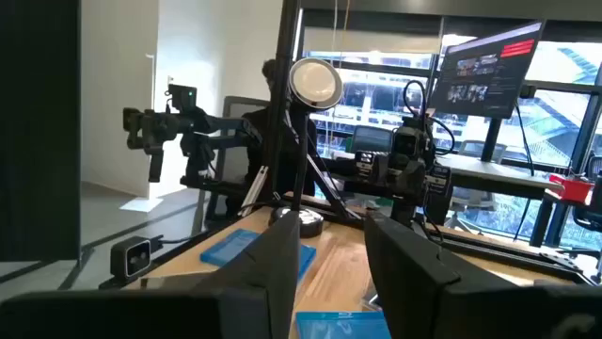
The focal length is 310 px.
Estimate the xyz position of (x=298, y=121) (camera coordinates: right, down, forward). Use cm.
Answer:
(-1.4, -12.3, 77.8)

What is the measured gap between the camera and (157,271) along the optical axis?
0.470m

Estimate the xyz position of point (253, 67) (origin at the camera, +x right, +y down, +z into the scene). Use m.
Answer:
(-0.530, -1.073, 3.182)

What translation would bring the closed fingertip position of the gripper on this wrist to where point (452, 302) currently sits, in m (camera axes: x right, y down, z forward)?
(0.016, 0.005, -0.056)

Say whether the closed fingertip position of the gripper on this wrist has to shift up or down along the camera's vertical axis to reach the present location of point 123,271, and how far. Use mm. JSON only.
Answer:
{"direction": "down", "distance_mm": 123}

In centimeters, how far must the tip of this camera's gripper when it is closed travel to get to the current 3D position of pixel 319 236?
60.1

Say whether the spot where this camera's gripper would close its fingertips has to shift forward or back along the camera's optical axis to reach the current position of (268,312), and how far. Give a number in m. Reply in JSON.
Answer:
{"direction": "back", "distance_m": 0.049}

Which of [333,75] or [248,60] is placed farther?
[248,60]

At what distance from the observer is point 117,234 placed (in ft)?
7.623

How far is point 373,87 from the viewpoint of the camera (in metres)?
3.400

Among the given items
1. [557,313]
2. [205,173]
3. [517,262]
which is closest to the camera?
[557,313]

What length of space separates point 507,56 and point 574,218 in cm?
309.5

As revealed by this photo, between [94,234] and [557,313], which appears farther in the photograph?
[94,234]

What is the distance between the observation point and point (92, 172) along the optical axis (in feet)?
10.003

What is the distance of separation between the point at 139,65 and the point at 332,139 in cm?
207.5

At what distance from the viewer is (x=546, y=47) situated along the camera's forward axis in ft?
10.349

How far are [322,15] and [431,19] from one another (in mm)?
1216

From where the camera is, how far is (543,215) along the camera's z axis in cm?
249.8

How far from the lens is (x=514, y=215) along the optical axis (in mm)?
3057

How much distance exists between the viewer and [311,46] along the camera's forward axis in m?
3.593

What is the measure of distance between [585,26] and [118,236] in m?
4.758

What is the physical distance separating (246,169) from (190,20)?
2.457 meters

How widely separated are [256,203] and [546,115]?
3.707m

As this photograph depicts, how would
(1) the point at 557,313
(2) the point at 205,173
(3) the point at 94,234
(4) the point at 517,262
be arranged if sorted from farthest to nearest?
(3) the point at 94,234 → (2) the point at 205,173 → (4) the point at 517,262 → (1) the point at 557,313

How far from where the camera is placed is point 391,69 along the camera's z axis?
132.79 inches

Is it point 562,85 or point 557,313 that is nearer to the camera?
point 557,313

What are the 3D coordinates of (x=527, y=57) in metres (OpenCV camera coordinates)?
(0.758, -0.382, 1.028)
